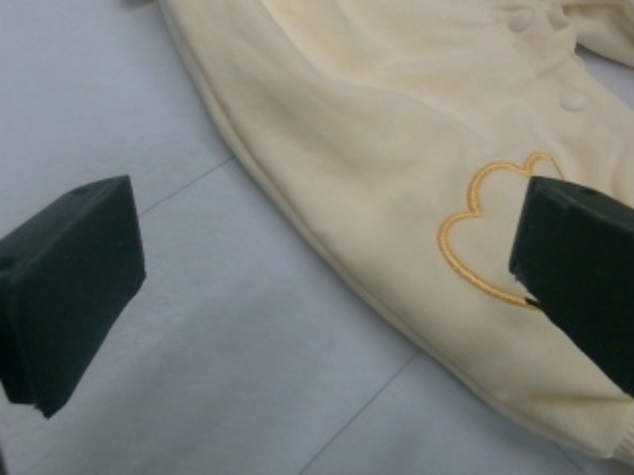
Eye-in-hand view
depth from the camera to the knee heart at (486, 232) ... 13.5 cm
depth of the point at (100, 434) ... 11.1 cm
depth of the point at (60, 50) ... 17.2 cm
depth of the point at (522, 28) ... 18.5 cm
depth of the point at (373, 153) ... 14.4 cm
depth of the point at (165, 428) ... 11.4 cm
